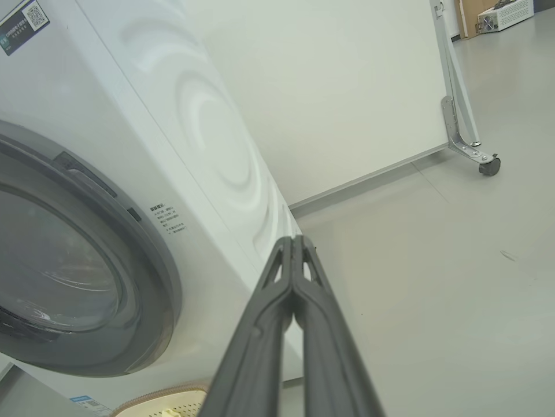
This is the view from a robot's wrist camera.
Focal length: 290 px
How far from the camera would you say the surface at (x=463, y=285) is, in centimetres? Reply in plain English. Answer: The z-distance from the camera to the surface at (x=463, y=285) is 59.0 centimetres.
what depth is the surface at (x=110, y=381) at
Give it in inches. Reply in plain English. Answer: Relative to the camera, the surface at (x=110, y=381) sits at a depth of 24.0 inches.
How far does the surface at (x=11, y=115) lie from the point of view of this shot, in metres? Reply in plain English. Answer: The camera is separated from the surface at (x=11, y=115) by 0.330 metres.
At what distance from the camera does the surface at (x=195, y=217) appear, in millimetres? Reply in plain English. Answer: The surface at (x=195, y=217) sits 385 millimetres from the camera.
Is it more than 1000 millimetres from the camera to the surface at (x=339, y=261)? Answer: No.
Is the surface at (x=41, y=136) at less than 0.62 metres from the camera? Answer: Yes.
